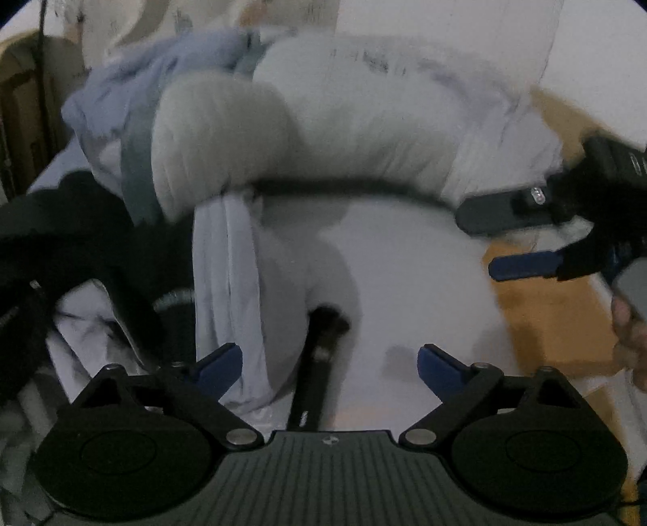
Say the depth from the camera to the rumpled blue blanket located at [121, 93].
50.6cm

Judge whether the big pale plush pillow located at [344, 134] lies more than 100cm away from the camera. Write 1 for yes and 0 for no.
0

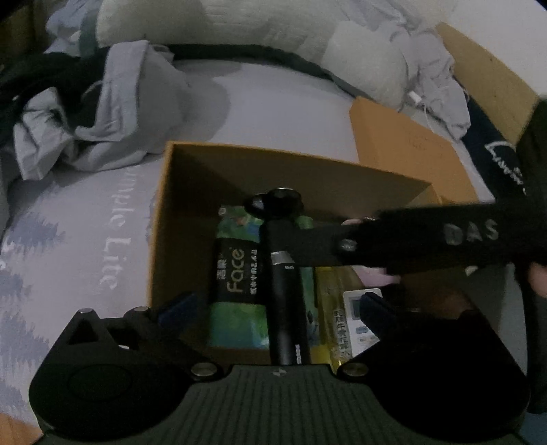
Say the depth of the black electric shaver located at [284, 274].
19.8cm

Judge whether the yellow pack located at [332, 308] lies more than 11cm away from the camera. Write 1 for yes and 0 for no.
1

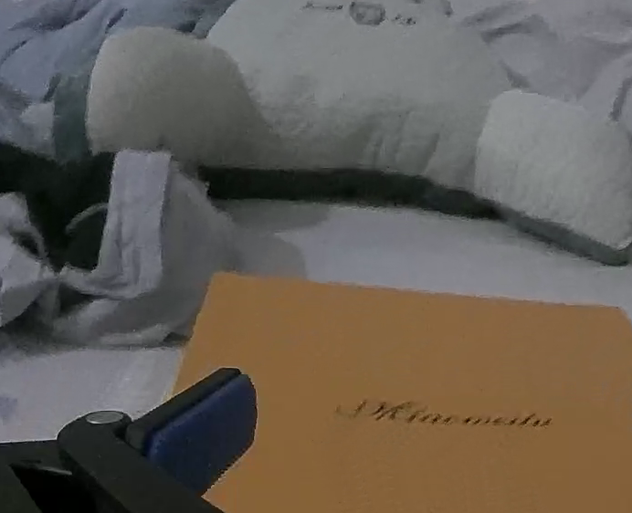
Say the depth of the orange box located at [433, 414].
35.4cm

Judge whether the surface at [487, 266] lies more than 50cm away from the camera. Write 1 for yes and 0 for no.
1

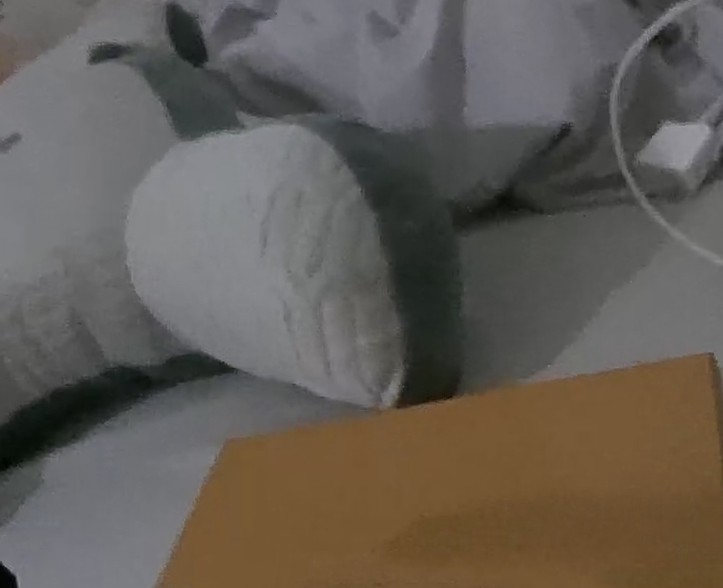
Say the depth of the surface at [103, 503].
57.5cm

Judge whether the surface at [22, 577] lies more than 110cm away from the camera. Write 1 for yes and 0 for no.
0

